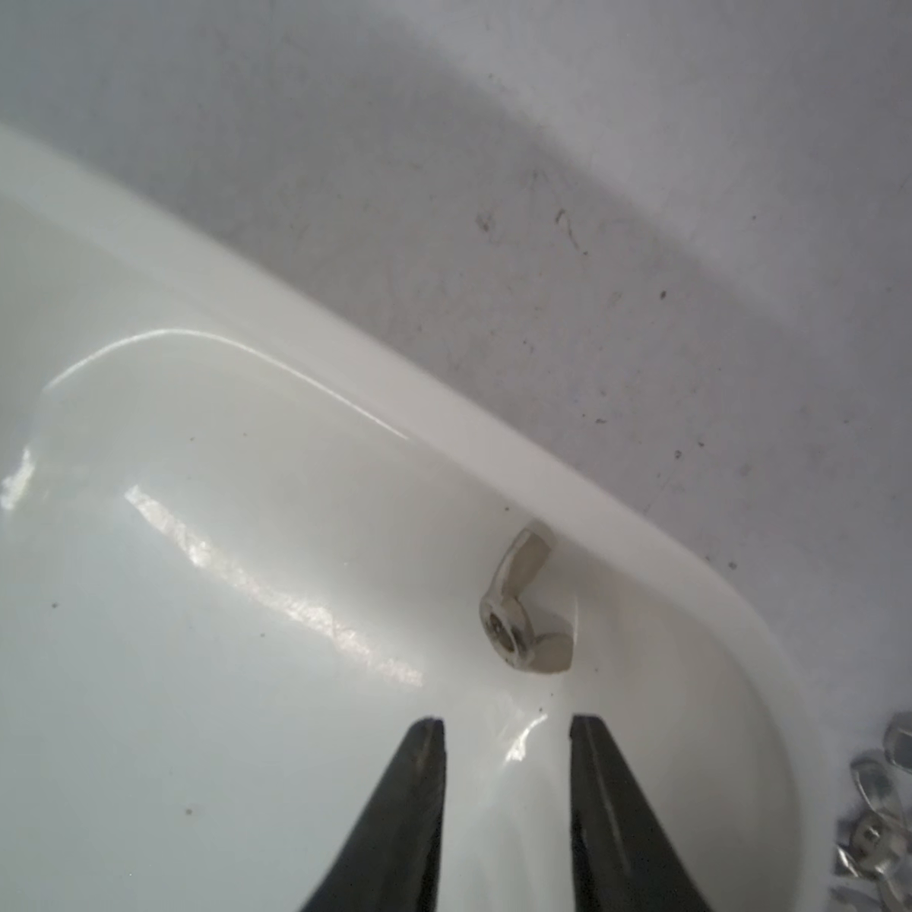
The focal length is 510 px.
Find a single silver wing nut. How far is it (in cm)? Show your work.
Position in the image: (505, 625)
Opposite edges: (509, 545), (534, 671)
Apparent size = sqrt((534 - 509)^2 + (671 - 545)^2) = 128 px
Real size ≈ 3.1 cm
Distance from the camera = focal length * real size / apparent size = 510 * 3.1 / 128 = 12.4 cm
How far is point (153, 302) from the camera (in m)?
0.103
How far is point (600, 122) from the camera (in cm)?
10.6
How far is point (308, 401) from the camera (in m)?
0.110
